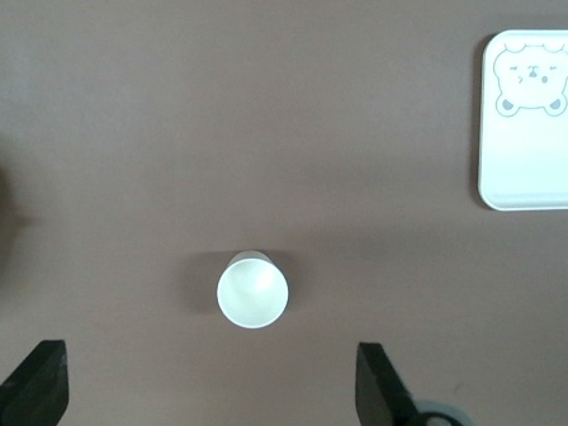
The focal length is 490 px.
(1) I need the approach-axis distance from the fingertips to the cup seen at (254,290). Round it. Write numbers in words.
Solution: Thirty-seven centimetres
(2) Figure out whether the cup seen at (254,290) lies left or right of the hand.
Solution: Right
